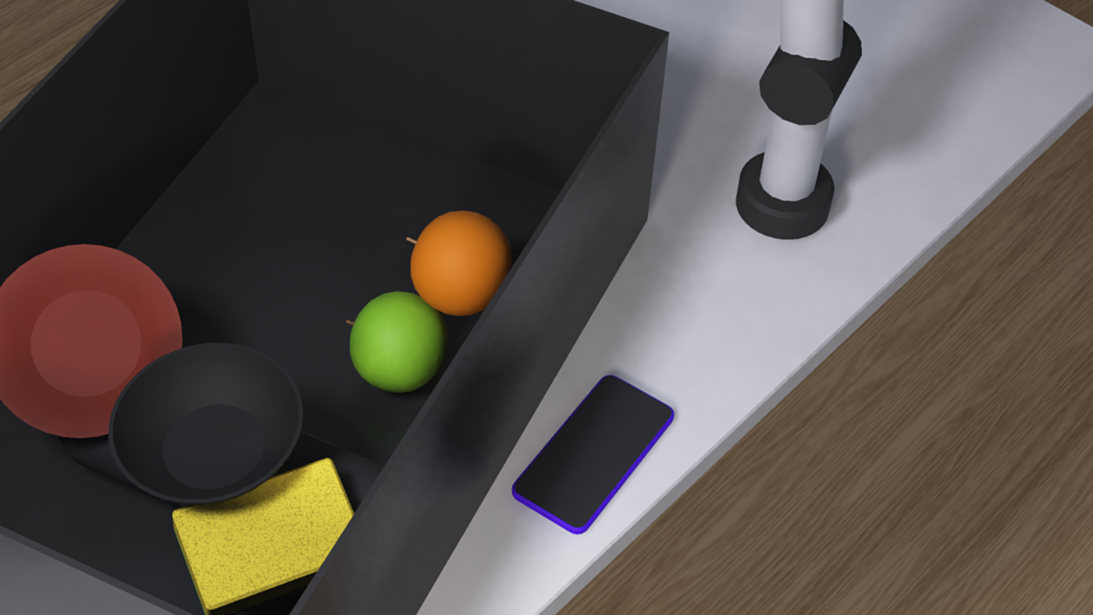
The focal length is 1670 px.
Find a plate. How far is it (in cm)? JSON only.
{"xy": [80, 335], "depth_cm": 122.7}
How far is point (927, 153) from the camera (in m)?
1.538
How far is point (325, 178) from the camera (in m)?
1.490
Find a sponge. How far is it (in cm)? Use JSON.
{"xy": [263, 538], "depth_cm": 112.3}
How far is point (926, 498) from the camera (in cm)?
237.2
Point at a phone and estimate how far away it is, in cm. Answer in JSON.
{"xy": [592, 454], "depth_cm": 130.6}
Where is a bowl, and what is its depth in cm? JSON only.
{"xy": [205, 423], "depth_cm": 117.5}
